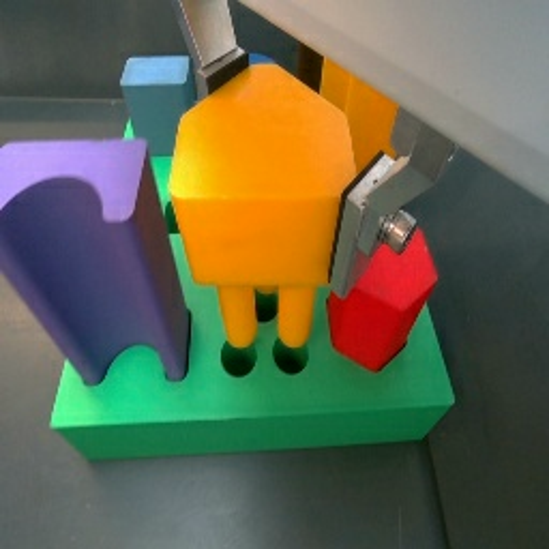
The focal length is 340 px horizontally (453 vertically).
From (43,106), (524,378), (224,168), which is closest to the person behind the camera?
(224,168)

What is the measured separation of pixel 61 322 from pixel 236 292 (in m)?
0.084

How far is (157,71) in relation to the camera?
0.255 meters

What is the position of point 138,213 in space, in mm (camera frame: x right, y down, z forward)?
(-48, -17, 124)

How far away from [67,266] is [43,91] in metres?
0.362

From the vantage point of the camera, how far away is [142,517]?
207 mm

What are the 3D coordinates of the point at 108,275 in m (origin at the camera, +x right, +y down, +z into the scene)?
(-0.078, 0.000, 0.163)

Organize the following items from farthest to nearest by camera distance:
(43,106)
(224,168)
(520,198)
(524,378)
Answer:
(43,106)
(520,198)
(524,378)
(224,168)

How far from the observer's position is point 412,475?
0.221 metres

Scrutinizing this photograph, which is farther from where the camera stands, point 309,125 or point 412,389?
point 412,389

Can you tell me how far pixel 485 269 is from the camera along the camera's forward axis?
233 mm

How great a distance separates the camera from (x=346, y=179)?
12.1 centimetres

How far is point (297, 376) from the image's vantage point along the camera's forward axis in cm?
19.9

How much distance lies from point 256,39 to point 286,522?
14.46 inches

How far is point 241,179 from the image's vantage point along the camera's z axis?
12.1 cm

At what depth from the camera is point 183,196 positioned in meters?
0.118

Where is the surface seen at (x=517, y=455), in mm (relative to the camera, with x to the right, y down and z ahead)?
(140, 76, 185)

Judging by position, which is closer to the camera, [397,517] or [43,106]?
[397,517]

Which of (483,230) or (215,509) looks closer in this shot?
(215,509)

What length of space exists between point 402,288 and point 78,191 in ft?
0.489

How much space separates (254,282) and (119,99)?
364 millimetres

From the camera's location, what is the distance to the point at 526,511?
0.575 feet
